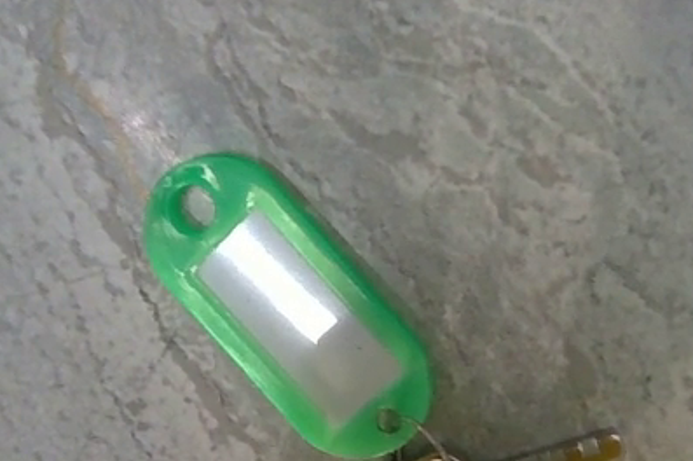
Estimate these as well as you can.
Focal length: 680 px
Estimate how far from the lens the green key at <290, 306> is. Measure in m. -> Roughly 0.094 m from the viewpoint.
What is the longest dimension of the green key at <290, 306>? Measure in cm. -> Estimated 4.9 cm.
